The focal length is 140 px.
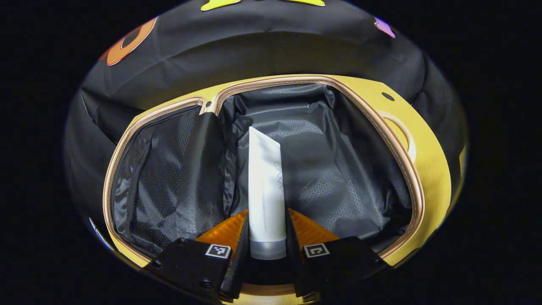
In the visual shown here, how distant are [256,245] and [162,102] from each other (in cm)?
51.4

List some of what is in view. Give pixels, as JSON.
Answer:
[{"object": "open suitcase", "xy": [406, 169]}, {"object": "white tube", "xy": [264, 190]}]

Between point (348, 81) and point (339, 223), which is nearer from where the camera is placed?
point (339, 223)

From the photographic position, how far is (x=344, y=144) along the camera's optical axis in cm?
17.5

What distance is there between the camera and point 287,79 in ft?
0.634

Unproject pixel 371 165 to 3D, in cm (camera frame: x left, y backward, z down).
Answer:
(-13.0, -13.7, 1.7)

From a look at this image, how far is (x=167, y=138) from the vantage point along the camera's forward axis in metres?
0.182

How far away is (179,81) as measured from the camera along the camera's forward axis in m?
0.272

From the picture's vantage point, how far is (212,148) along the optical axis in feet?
0.464

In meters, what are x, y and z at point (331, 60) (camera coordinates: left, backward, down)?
(-0.186, -0.281, -0.322)

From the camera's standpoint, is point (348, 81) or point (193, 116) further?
point (348, 81)

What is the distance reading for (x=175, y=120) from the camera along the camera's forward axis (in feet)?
0.650

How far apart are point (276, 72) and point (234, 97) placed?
0.222 metres

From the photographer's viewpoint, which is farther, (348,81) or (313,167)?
(348,81)

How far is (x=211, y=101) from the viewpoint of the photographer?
0.547 feet

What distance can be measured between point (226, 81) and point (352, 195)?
1.392 feet

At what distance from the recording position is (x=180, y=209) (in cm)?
8.9

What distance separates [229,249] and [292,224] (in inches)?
2.39
